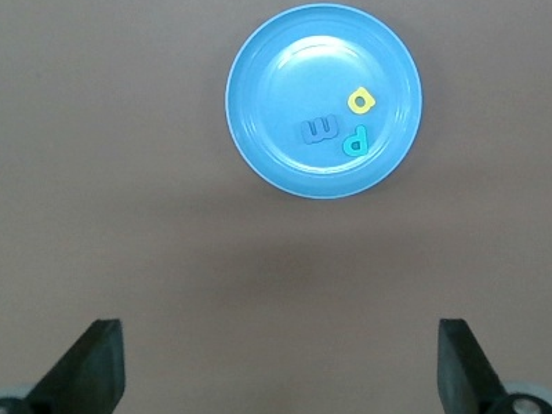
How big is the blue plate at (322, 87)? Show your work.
Physical size: about 19.7 cm
Edge pixels: (242, 47), (405, 155)
Size in the image = sqrt((405 - 242)^2 + (155 - 47)^2) = 196 px
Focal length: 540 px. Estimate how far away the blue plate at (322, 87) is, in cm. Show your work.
Distance = focal length * physical size / size in the image = 540 * 19.7 / 196 = 54.3 cm
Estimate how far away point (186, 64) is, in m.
0.556
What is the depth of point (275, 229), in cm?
57.8
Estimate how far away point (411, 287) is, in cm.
58.7
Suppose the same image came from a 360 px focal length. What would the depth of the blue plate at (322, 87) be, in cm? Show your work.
Distance = focal length * physical size / size in the image = 360 * 19.7 / 196 = 36.2 cm
